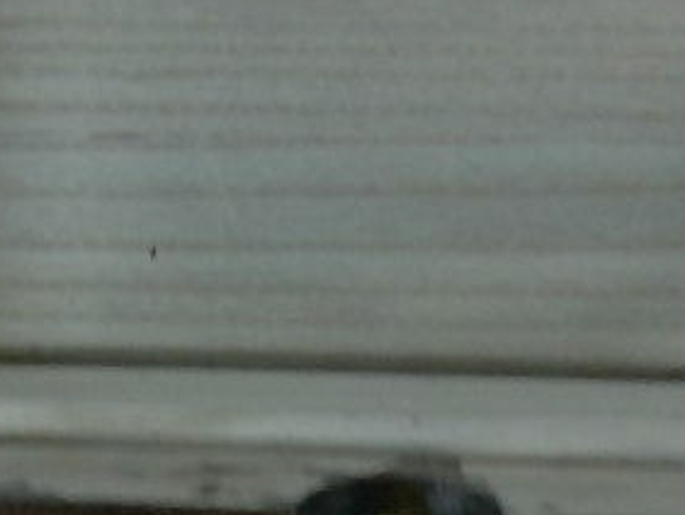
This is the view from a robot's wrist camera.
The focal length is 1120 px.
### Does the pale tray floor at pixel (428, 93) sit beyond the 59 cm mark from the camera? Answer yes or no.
no

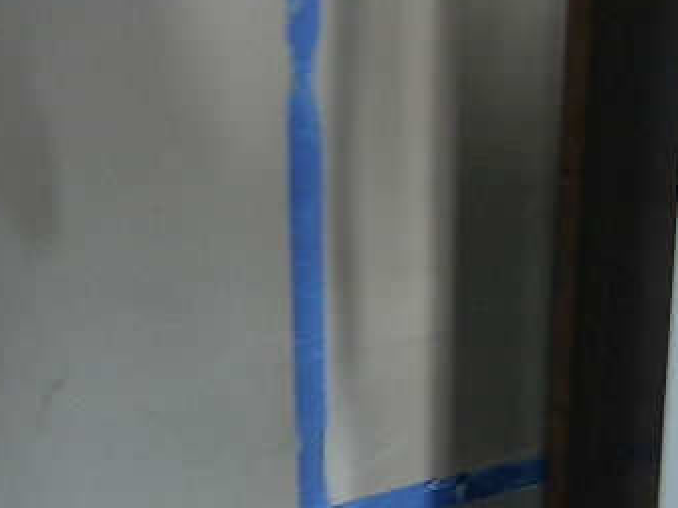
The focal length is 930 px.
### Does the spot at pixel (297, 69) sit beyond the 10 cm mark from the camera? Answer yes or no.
yes

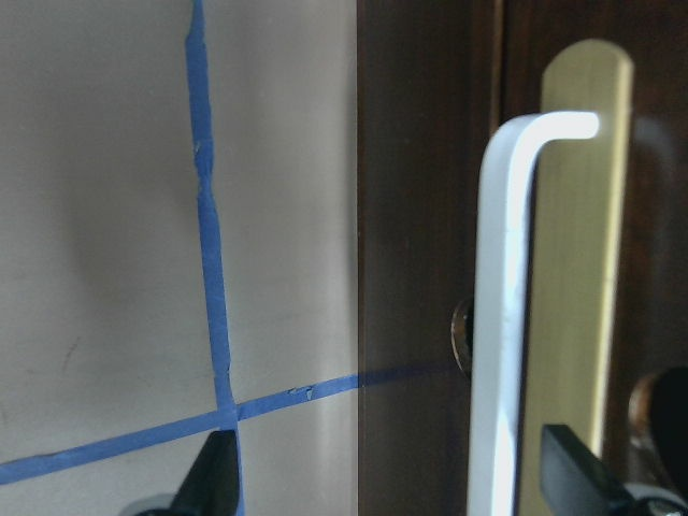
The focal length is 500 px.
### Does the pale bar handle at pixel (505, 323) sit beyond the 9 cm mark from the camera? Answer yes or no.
yes

